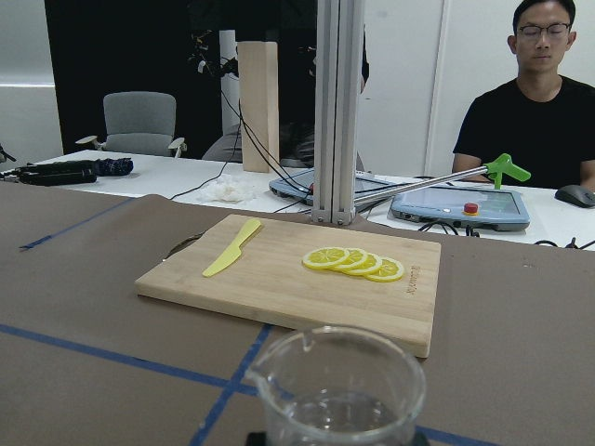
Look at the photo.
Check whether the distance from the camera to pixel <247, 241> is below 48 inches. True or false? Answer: True.
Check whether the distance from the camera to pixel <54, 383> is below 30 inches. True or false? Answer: True.
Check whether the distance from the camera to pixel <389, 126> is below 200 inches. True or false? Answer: True.
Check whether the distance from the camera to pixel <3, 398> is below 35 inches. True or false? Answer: True.
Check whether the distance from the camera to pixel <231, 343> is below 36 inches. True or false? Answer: True.
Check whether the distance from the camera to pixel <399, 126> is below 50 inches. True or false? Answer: False.
